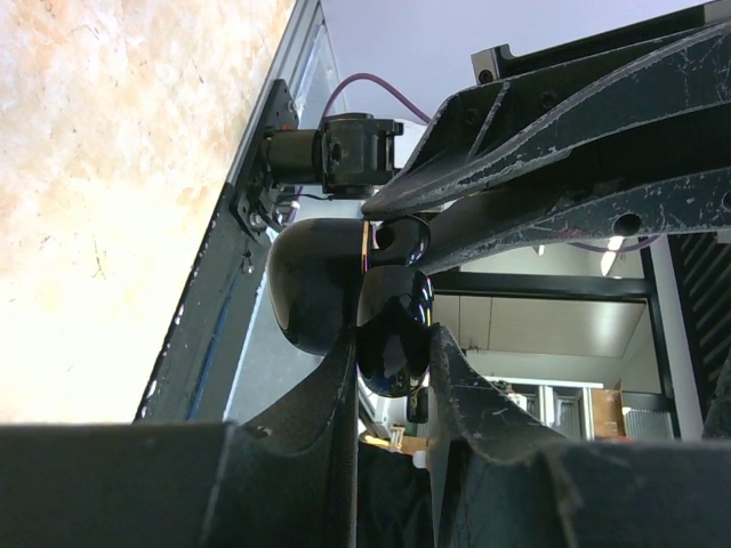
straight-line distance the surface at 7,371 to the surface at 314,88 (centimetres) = 57.2
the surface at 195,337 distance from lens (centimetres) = 44.8
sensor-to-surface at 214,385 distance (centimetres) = 47.4
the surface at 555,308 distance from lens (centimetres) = 424.2
